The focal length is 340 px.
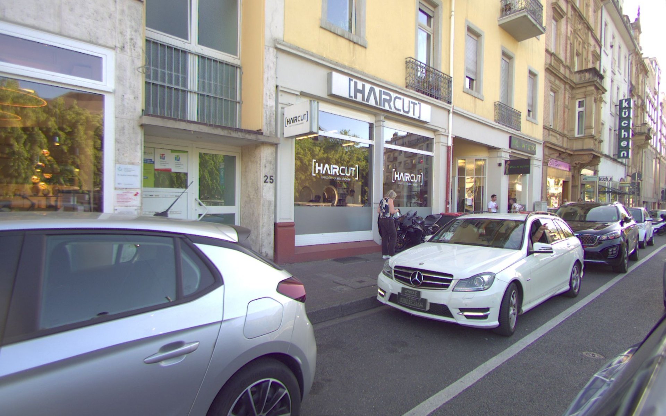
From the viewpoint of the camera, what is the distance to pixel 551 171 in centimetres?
1803

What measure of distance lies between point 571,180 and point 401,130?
14660 mm

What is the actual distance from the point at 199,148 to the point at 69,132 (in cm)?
487

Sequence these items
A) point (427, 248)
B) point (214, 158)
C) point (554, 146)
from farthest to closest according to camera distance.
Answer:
point (554, 146), point (214, 158), point (427, 248)

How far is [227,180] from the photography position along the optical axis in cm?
812

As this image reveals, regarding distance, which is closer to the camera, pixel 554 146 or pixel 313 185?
pixel 313 185

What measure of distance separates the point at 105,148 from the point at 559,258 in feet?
23.0

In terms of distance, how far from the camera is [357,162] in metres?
9.53

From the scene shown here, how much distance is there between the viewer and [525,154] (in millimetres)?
16366

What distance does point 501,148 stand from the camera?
14358 millimetres

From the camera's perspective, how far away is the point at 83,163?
16.5ft

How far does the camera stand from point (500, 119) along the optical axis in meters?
13.7

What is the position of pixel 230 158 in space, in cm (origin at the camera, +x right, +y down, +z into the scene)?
(-230, -103, 804)

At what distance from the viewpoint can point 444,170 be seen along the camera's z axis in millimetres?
11429

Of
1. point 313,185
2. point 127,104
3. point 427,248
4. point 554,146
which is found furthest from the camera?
point 554,146

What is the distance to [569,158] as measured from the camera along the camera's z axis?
1983 cm

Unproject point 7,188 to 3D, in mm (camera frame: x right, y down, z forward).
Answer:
(-9004, -434, 9665)

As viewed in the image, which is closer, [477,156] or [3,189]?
[3,189]

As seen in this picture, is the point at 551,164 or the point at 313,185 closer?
the point at 313,185

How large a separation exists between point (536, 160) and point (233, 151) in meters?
15.3

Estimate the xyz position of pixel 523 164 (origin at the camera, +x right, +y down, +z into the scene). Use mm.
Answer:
(7957, -1570, 14059)

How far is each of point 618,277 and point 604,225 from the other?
51.2 inches

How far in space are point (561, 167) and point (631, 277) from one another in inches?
535
